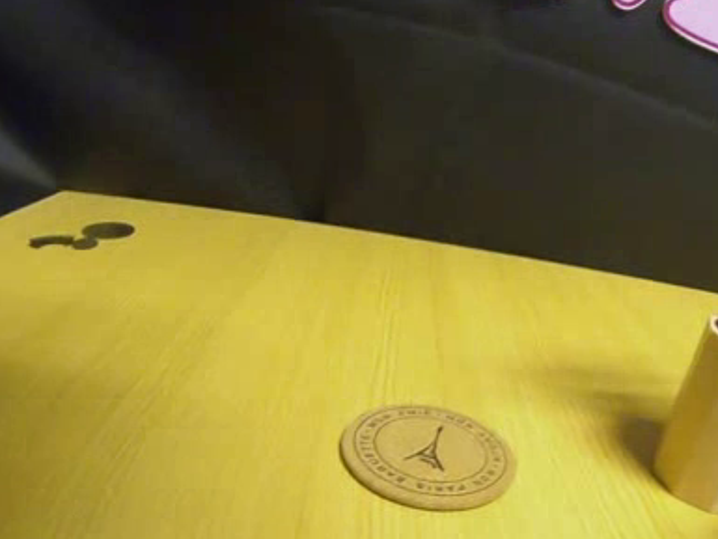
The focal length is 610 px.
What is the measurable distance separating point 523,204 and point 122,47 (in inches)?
19.39

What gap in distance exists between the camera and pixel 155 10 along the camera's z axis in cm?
55.0

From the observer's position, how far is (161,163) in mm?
657

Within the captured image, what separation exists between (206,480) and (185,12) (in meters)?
0.52

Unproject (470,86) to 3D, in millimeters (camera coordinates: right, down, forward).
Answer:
(103, -214, 581)

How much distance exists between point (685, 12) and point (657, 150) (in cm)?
18.3

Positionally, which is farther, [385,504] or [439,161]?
[439,161]

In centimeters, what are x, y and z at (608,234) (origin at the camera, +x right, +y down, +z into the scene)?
(28.7, -5.2, 65.2)

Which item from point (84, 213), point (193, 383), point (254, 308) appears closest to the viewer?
point (193, 383)

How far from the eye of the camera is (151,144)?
644mm

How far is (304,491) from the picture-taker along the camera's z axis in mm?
256

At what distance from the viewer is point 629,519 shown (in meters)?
0.25

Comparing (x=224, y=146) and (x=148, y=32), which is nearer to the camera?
(x=148, y=32)

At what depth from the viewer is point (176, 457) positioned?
264 mm

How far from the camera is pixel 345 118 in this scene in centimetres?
61.6

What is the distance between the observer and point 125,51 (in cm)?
57.5

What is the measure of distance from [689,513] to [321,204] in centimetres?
52.5

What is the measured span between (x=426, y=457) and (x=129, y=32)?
562 millimetres

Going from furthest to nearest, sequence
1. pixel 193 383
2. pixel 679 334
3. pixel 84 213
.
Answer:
pixel 84 213 → pixel 679 334 → pixel 193 383

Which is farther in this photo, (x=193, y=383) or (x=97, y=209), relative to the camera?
(x=97, y=209)

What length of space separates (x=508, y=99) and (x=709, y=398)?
42.4cm

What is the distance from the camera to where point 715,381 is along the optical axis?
0.868 feet

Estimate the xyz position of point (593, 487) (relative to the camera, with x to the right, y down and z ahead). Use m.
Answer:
(0.121, 0.132, 0.279)
